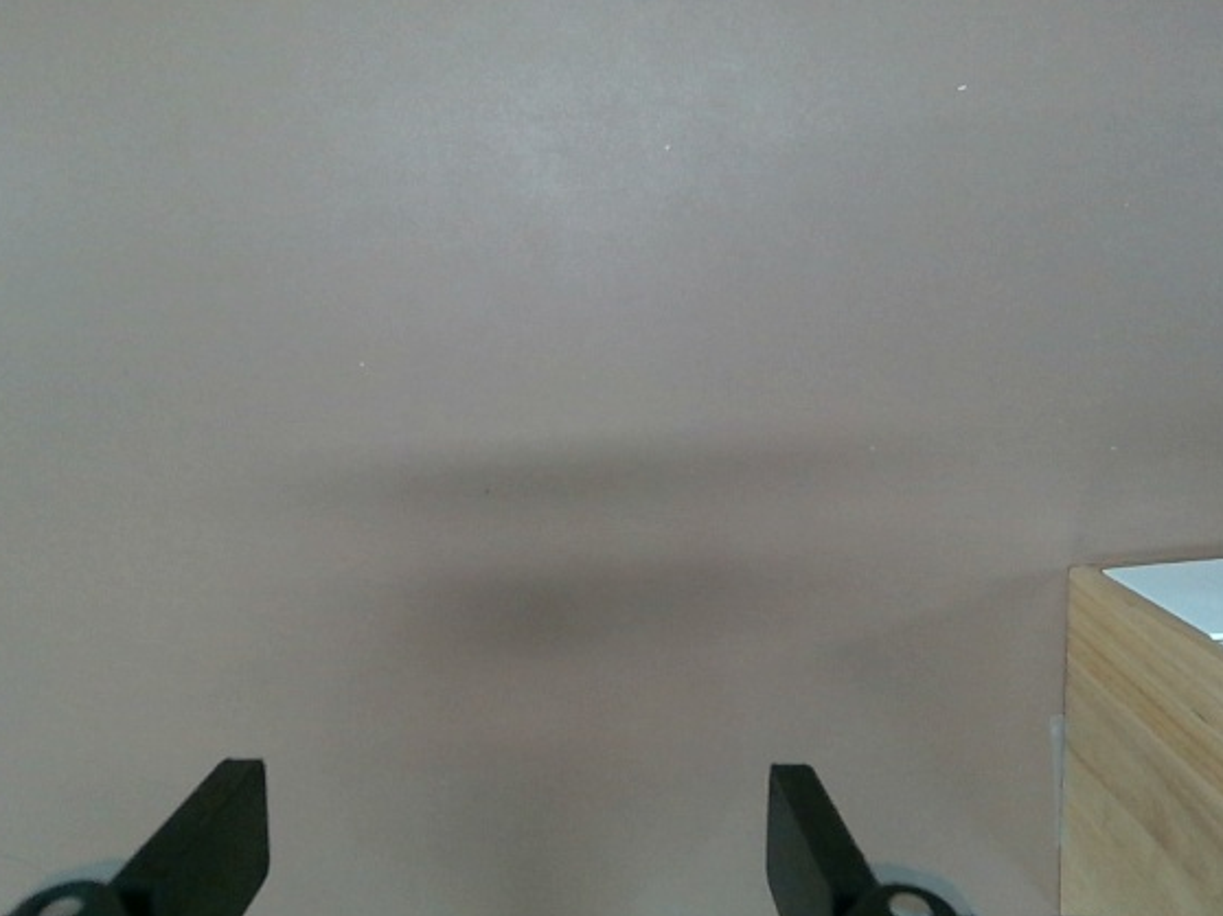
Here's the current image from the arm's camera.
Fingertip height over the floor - 0.361 m
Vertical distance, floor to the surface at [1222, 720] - 0.131 m
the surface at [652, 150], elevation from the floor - 0.000 m
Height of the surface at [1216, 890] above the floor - 0.138 m
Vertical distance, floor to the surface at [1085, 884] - 0.032 m
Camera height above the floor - 0.507 m
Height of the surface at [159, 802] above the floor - 0.000 m
